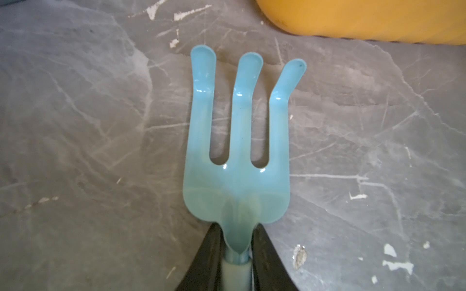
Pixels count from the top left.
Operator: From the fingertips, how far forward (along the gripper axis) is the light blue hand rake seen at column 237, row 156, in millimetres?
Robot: 25 millimetres.
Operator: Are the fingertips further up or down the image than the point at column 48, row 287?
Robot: Up.
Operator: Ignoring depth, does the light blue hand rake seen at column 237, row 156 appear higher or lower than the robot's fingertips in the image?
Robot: Higher.
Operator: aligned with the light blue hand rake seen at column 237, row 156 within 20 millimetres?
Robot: No.
